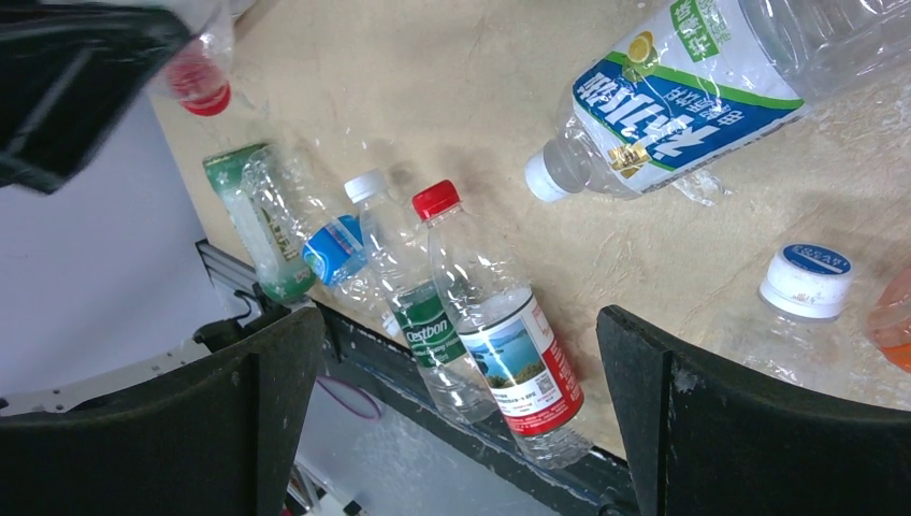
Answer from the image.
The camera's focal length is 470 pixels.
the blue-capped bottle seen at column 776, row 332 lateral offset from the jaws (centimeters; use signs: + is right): 16.0
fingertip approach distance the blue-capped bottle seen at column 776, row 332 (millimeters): 37
